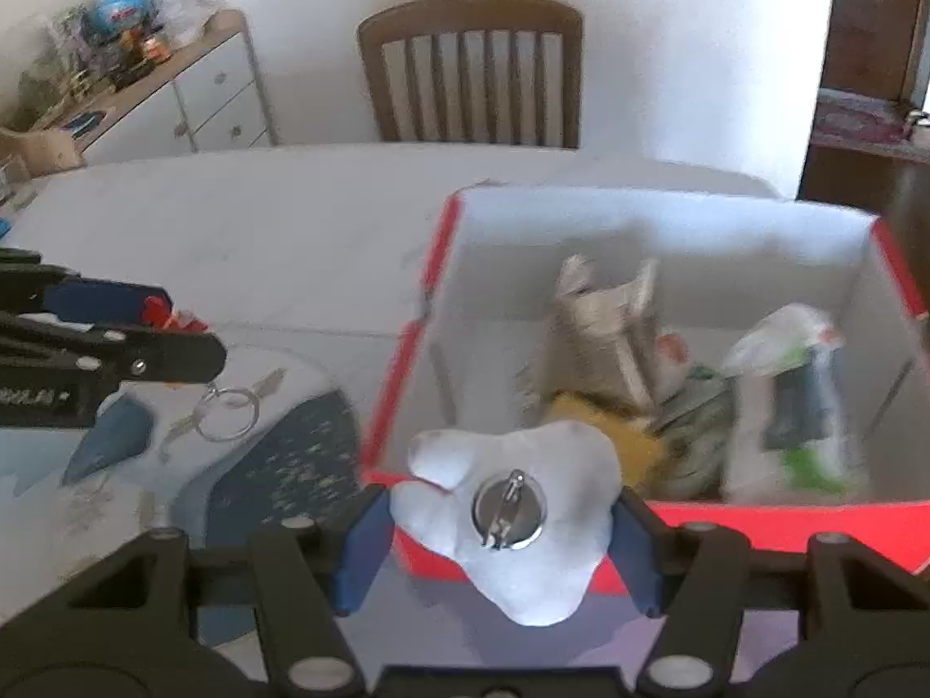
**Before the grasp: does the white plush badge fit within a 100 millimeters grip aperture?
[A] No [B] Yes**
B

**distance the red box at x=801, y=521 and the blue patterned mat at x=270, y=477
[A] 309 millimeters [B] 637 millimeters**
A

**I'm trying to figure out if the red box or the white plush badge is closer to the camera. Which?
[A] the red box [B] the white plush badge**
B

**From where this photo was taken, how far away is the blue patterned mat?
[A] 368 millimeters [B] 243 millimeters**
A

